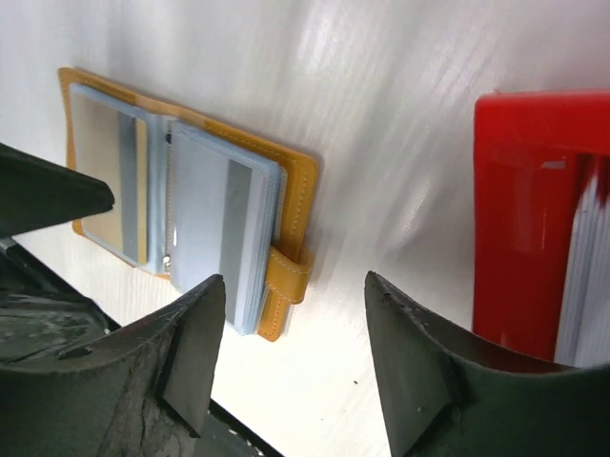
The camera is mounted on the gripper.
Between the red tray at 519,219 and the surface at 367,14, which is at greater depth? The surface at 367,14.
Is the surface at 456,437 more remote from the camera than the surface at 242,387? No.
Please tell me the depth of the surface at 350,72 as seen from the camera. 0.134 m.
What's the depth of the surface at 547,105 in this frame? 0.081 m.
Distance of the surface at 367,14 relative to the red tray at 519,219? 0.084 m.
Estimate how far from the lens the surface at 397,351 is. 0.103 m.
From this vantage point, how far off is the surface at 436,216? 0.138 m.
